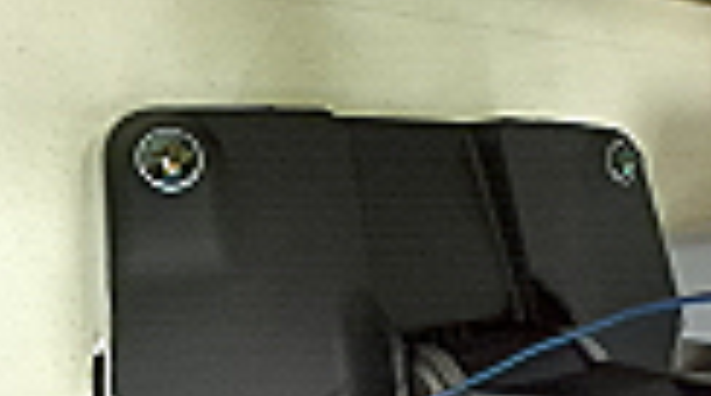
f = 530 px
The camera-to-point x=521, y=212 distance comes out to 58 centimetres.
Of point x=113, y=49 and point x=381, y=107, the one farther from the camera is point x=381, y=107.
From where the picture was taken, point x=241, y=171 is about 48 centimetres away.
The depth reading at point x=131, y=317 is 42 centimetres.
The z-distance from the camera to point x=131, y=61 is 73 centimetres.
